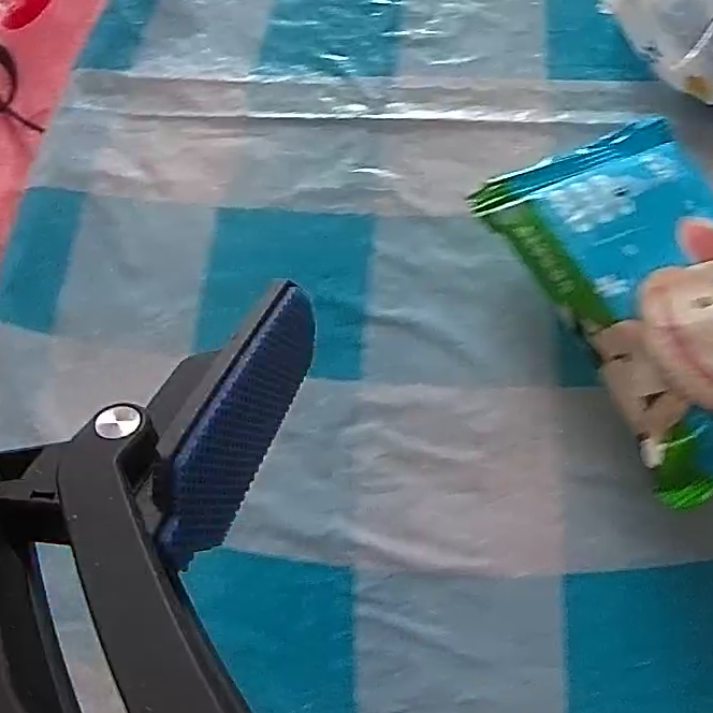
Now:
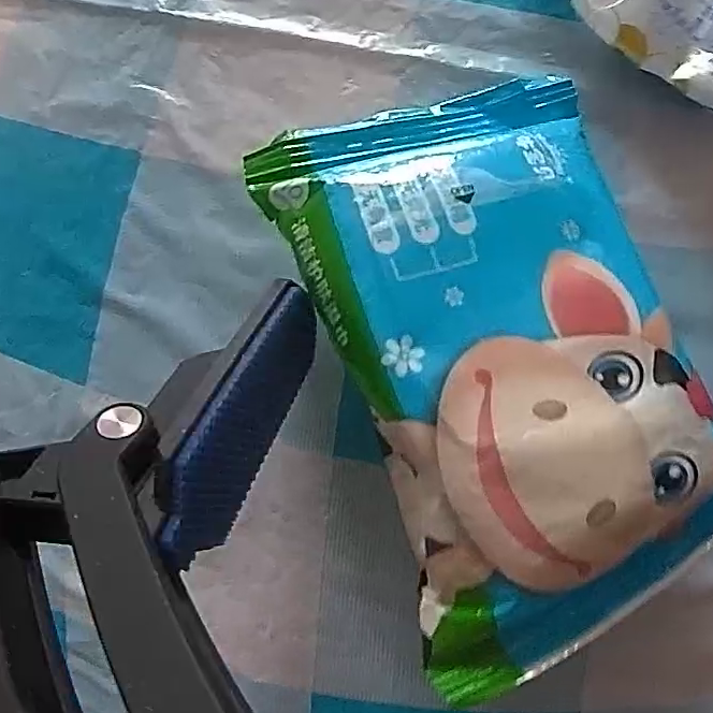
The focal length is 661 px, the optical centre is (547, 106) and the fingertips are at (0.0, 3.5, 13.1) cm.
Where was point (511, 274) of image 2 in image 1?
[661, 232]
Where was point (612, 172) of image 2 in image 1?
[703, 173]
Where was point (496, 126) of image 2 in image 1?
[625, 153]
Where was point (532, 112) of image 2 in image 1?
[644, 141]
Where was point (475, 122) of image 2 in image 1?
[611, 153]
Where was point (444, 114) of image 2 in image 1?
[589, 152]
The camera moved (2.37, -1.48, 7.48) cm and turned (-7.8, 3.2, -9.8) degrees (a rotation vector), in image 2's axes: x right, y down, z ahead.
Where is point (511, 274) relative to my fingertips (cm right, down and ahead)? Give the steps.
In image 1: (661, 232)
Lens distortion: small
Corrected for the turn = (661, 232) rotated by (7.8, -3.2, 9.8) degrees = (607, 154)
Disparity in y = 154 − 274 = -120 px
Pixels from centre = 154 − 106 = 48 px
Depth = (focal length × move down − pixels from centre × move ahead) ÷ disparity = (661 × (-1.48) − 48 × 7.48) ÷ (-120) = (-978.28 − 359.04) ÷ (-120) = -1337.32 ÷ (-120) = 11.1 cm
Right of the camera = (x − centre x) × depth ÷ focal length = (511 − 547) × 11.1 ÷ 661 = -0.6 cm
Down from the camera = (y − centre y) × depth ÷ focal length = (274 − 106) × 11.1 ÷ 661 = 2.8 cm
From the fingertips = (right, down, depth) − fingertips = (-0.6, 2.8, 11.1) − (0.0, 3.5, 13.1) = (-0.6, -0.7, -2.0) cm
Would the fingertips close on that exact spot? maybe
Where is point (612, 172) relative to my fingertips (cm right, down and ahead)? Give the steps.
In image 1: (703, 173)
Lens distortion: small
Corrected for the turn = (703, 173) rotated by (7.8, -3.2, 9.8) degrees = (658, 105)
Disparity in y = 105 − 172 = -67 px
Pixels from centre = 105 − 106 = -1 px
Depth = (focal length × move down − pixels from centre × move ahead) ÷ disparity = (661 × (-1.48) − (-1) × 7.48) ÷ (-67) = (-978.28 − (-7.48)) ÷ (-67) = -970.8 ÷ (-67) = 14.5 cm
Right of the camera = (x − centre x) × depth ÷ focal length = (612 − 547) × 14.5 ÷ 661 = 1.4 cm
Down from the camera = (y − centre y) × depth ÷ focal length = (172 − 106) × 14.5 ÷ 661 = 1.4 cm
From the fingertips = (right, down, depth) − fingertips = (1.4, 1.4, 14.5) − (0.0, 3.5, 13.1) = (1.4, -2.1, 1.4) cm
Would the fingertips close on that exact spot? no
